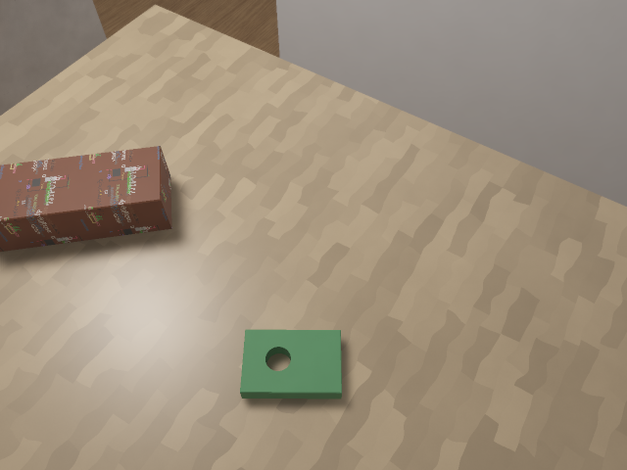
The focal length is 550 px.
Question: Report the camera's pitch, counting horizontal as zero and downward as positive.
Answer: 56°

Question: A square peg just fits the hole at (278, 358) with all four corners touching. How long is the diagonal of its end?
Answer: 17 millimetres

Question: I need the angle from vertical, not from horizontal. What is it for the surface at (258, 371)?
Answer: 90°

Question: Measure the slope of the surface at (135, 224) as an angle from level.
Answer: 90°

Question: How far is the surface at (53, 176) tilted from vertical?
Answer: 90°

